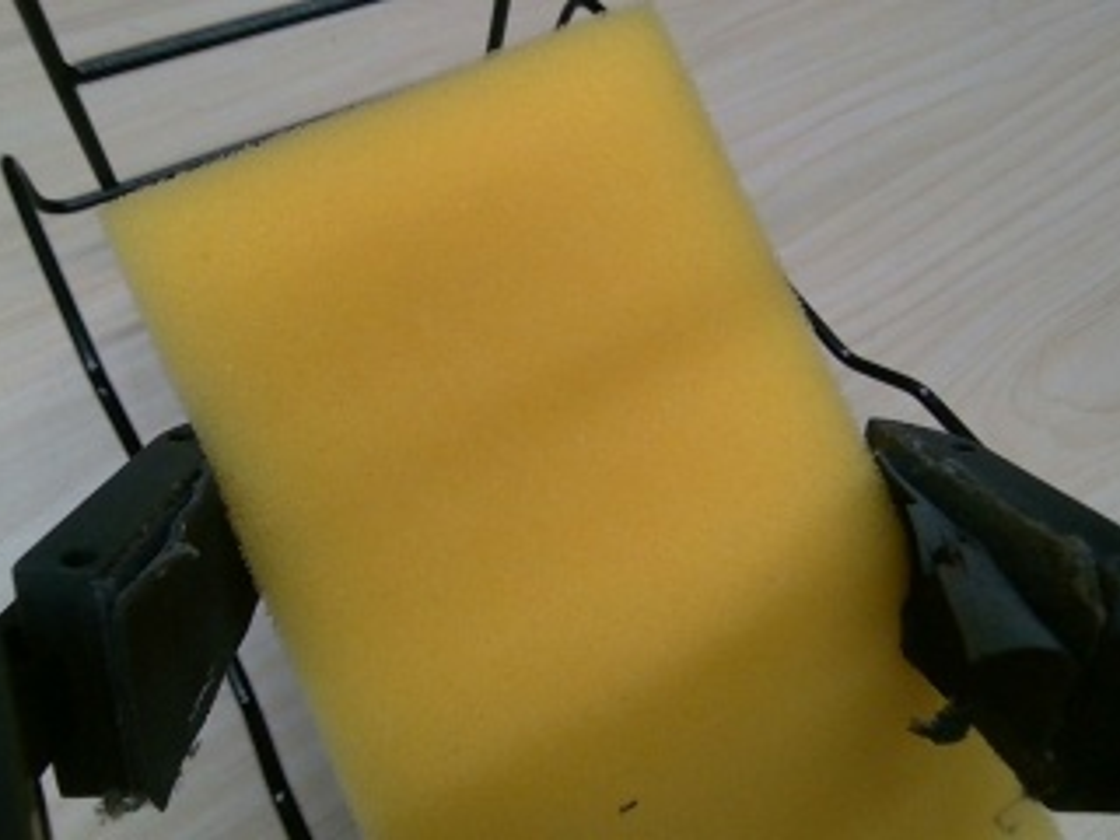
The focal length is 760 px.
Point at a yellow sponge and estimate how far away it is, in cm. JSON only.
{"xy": [554, 491], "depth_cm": 7.8}
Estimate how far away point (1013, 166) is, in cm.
26.5
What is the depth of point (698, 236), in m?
0.082
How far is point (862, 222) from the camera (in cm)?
24.5
